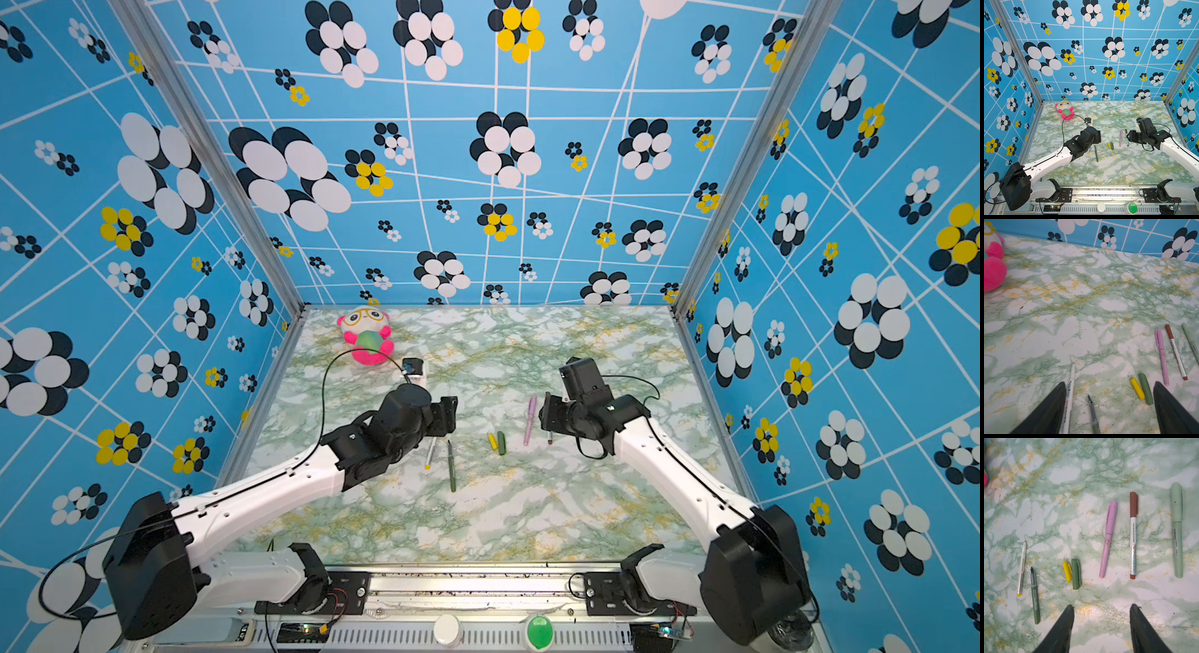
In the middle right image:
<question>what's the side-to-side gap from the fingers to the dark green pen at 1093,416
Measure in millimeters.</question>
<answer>left by 27 millimeters</answer>
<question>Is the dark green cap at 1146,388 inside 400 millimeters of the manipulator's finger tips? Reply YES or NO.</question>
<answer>YES</answer>
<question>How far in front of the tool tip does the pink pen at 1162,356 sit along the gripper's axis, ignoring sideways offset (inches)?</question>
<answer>about 6.7 inches</answer>
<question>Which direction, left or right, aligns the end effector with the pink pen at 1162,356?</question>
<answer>right</answer>
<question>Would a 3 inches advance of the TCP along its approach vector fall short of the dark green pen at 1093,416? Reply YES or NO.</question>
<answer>NO</answer>
